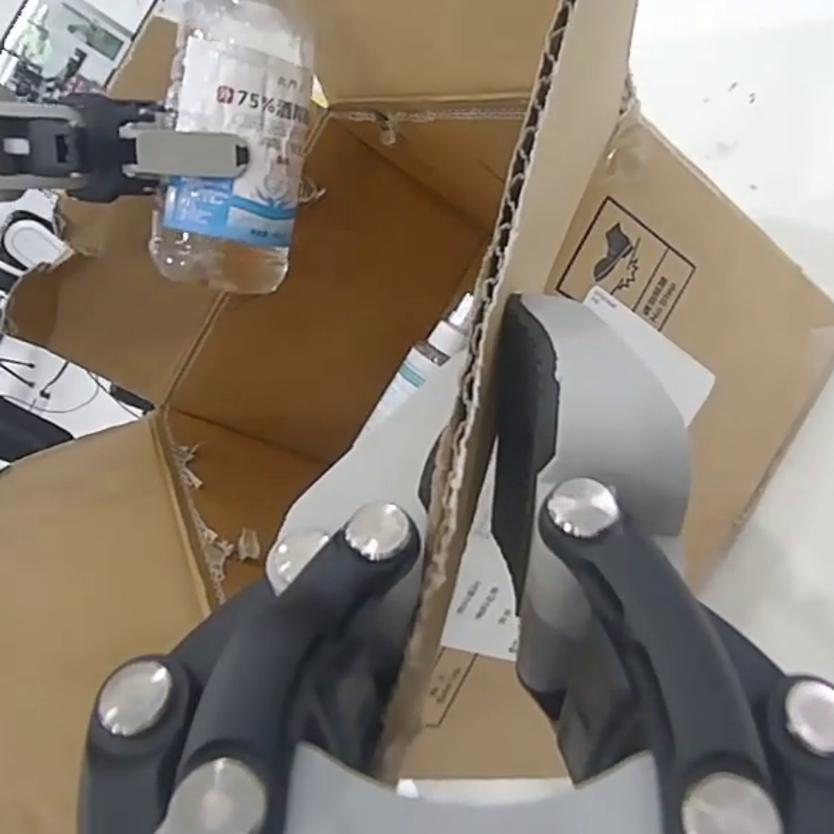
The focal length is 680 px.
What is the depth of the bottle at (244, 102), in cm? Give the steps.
Real span ≈ 6.5 cm
Edges: (168, 93), (308, 110)
Span in pixels = √((308 − 168)² + (110 − 93)²) = 141 px
Depth = focal length × real span / span in pixels = 680 × 6.5 / 141 = 31.3 cm
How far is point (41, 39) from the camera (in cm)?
529.6
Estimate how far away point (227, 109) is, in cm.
31.9
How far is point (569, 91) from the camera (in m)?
0.123
